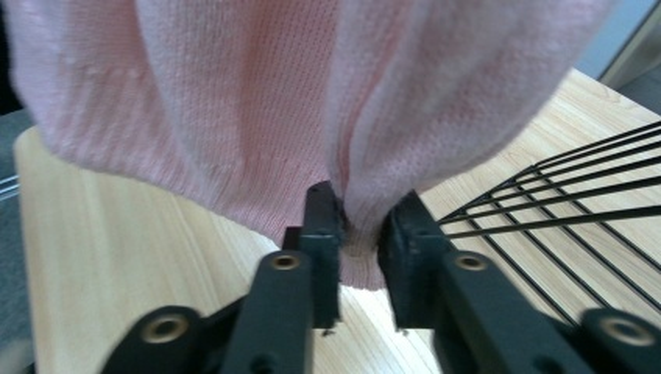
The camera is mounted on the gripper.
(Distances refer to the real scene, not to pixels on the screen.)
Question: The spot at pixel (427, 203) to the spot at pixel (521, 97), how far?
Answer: around 235 mm

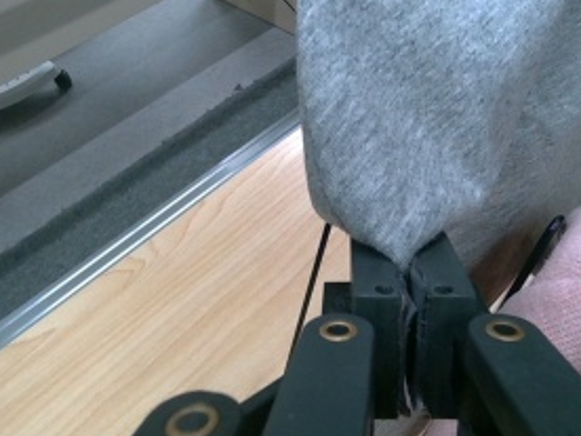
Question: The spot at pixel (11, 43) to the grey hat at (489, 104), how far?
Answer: around 1286 mm

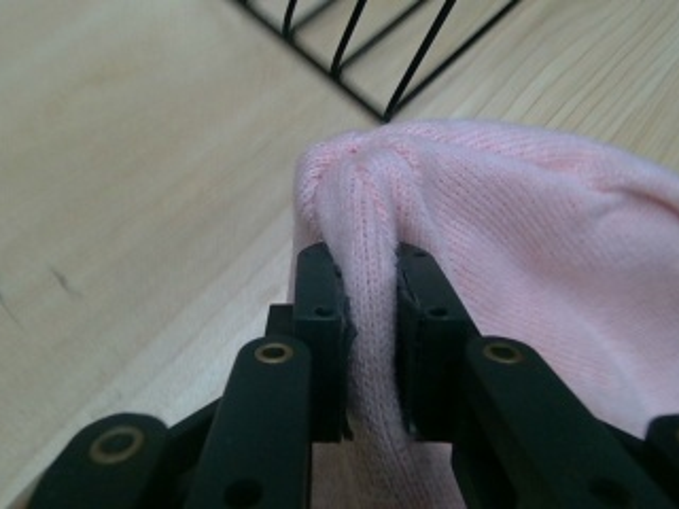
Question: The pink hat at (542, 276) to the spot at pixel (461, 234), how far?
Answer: around 42 mm

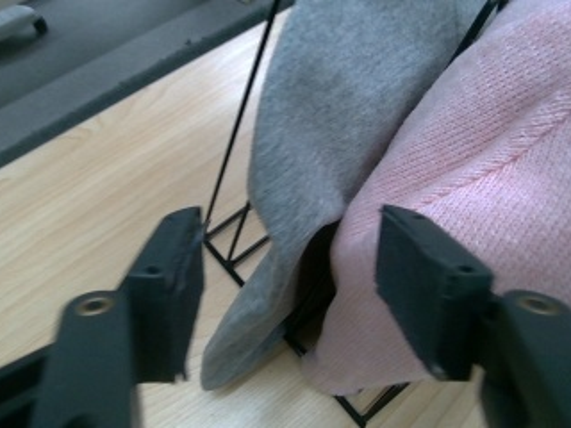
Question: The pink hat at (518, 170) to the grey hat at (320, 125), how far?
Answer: around 59 mm

